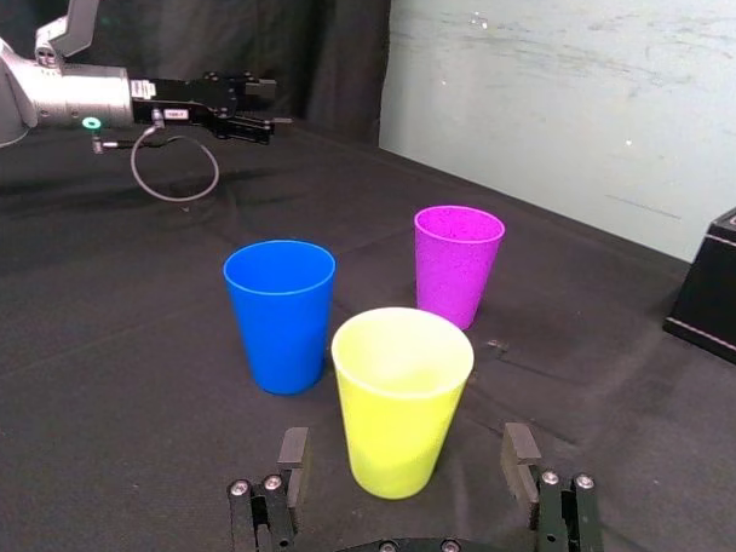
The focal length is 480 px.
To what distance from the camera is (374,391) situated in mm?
188

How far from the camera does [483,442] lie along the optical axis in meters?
0.272

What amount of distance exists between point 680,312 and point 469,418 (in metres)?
0.204

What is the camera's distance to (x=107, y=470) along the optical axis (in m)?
0.246

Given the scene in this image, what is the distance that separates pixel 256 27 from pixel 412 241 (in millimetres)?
617

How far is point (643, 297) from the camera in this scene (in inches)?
16.46

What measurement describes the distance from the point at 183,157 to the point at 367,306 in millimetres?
448

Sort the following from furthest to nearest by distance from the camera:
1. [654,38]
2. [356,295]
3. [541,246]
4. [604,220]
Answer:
1. [604,220]
2. [654,38]
3. [541,246]
4. [356,295]

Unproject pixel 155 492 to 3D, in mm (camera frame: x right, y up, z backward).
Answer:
(-107, -109, -236)

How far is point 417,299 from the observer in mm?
401

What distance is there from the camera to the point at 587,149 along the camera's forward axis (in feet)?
2.572

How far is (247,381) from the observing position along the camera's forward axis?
1.009ft

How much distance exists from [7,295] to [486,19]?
0.848 metres

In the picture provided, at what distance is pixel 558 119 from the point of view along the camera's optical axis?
810 millimetres

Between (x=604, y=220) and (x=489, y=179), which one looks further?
(x=489, y=179)

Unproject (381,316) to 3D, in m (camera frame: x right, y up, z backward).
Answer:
(0.007, -0.020, -0.237)

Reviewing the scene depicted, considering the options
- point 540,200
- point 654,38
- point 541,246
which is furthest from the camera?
point 540,200

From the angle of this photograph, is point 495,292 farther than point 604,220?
No

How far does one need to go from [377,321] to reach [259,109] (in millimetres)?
832

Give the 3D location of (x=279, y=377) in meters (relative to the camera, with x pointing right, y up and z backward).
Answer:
(-0.054, -0.061, -0.287)

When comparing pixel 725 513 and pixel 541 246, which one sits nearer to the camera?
pixel 725 513

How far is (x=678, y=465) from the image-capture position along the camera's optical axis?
26.3 cm

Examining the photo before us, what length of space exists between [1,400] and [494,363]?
0.313 metres
